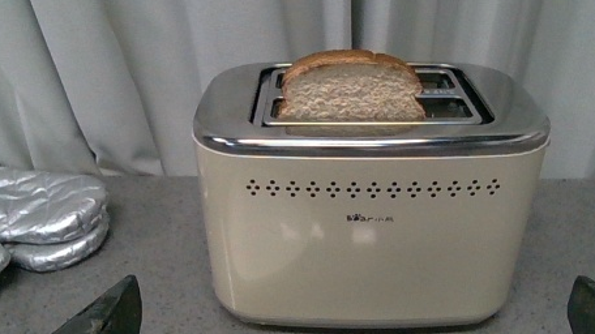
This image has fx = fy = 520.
Input: Tell me the distance between the camera and the bread seen at (352,86).
Output: 348 mm
Input: How wide must the gripper open to fit around the bread seen at (352,86)?
Output: 48 mm
Input: How big is the bread seen at (352,86) along its longest side?
Output: 95 mm
Input: Range to the beige toaster seen at (368,225)?
Output: 364 mm
